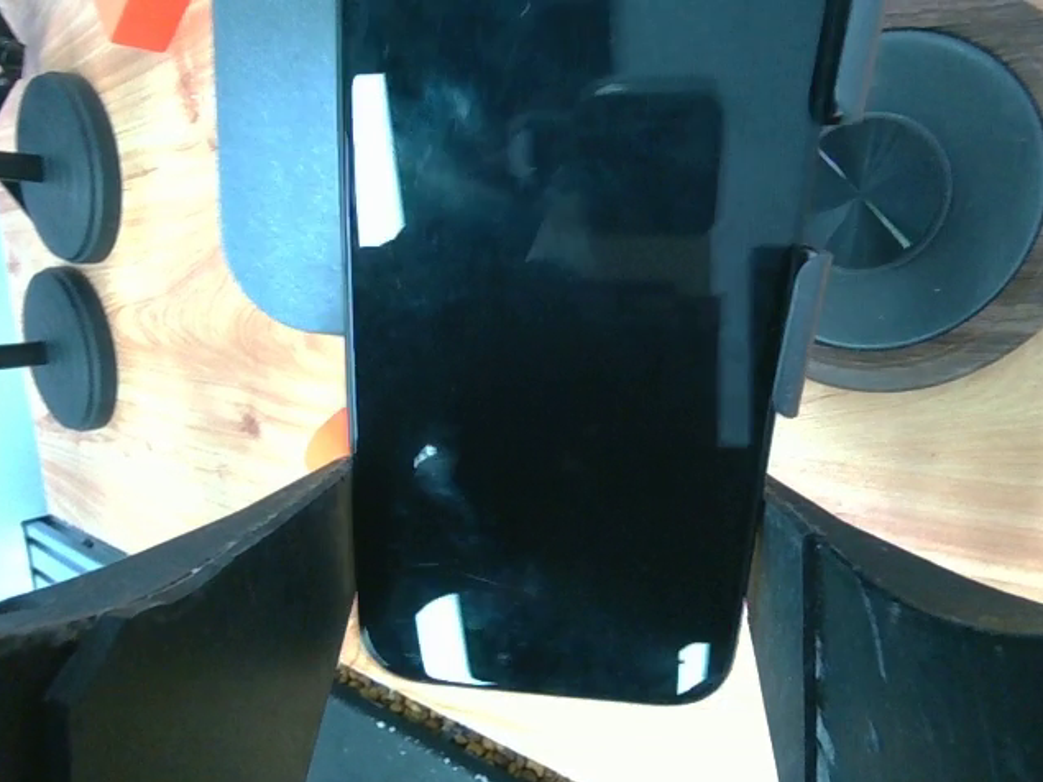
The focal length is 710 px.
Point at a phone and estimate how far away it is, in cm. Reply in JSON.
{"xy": [580, 132], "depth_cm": 9.8}
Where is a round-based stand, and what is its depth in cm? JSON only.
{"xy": [73, 201], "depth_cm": 41.1}
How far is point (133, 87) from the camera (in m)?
0.381
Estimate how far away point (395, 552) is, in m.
0.122
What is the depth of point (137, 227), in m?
0.405
